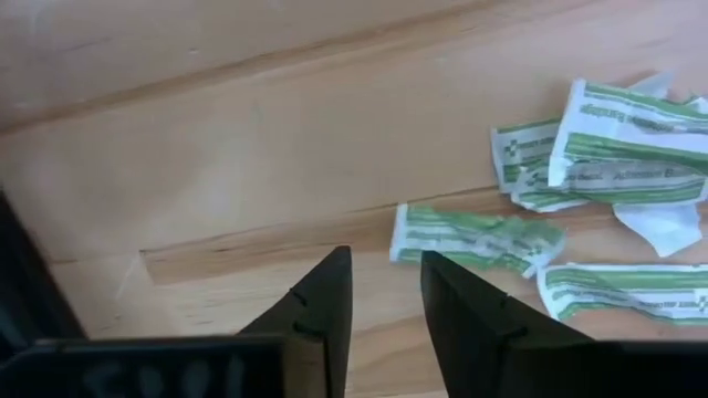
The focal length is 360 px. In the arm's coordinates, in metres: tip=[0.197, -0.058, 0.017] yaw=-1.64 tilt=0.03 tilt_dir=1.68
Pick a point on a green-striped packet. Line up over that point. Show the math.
Green-striped packet: pixel (490, 242)
Spot straight below the gripper: (387, 237)
Offset right in the image ≈ 0.035 m
Offset up in the image ≈ -0.001 m
Image right, in the arm's axes = (cos(yaw), sin(yaw)) = (cos(-1.64), sin(-1.64)) = (-0.069, -0.998)
Image up, in the arm's axes = (-sin(yaw), cos(yaw)) = (0.998, -0.069)
Move = offset right * image right + offset up * image up = 0.035 * (-0.069, -0.998) + (-0.001) * (0.998, -0.069) = (-0.003, -0.035) m
Target = tip + move = (0.197, -0.058) + (-0.003, -0.035) = (0.194, -0.093) m
Distance to move = sqrt((-0.003)^2 + (-0.035)^2) = 0.035 m
Lined up already (within 0.02 m)? 0.035 >= 0.02, so no
